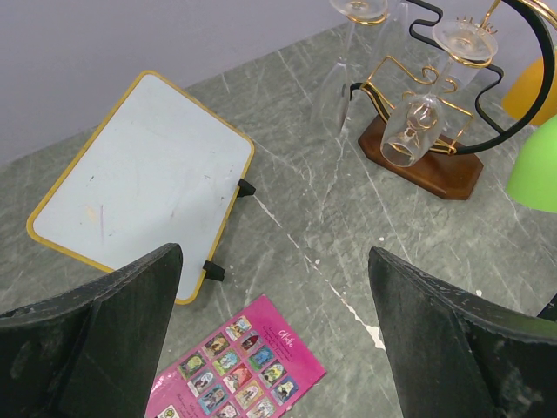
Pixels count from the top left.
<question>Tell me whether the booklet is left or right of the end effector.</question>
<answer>Left</answer>
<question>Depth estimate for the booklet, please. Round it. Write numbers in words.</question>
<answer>Forty-three centimetres</answer>
